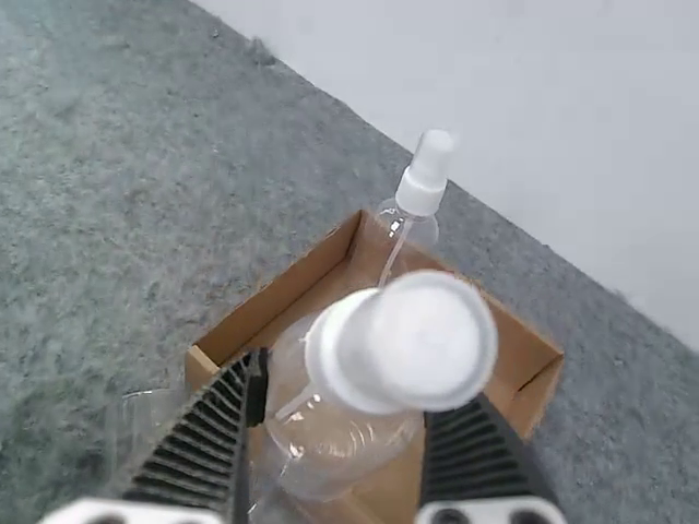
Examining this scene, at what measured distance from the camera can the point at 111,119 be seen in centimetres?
37.8

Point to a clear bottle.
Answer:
(328,443)

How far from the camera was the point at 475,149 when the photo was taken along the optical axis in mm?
417

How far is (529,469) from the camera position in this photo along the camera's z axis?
8.7cm

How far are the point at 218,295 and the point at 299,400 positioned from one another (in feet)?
0.713

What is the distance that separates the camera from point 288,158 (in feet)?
1.299

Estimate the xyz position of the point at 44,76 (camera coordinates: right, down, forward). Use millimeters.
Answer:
(-250, -148, 390)

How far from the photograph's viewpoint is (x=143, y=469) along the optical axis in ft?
0.276

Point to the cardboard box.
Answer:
(277, 305)

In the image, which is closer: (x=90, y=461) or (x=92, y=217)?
(x=90, y=461)

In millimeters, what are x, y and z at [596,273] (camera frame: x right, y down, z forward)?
(197, 9, 410)

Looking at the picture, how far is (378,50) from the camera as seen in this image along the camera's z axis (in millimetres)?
424

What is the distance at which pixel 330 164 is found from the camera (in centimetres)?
40.6

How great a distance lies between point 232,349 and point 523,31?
295mm

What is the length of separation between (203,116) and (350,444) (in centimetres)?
35.9

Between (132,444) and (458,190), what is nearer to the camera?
(132,444)

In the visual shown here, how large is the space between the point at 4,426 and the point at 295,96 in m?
0.334

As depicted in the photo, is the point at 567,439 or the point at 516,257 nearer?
the point at 567,439

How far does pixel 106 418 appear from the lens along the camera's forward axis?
0.251m
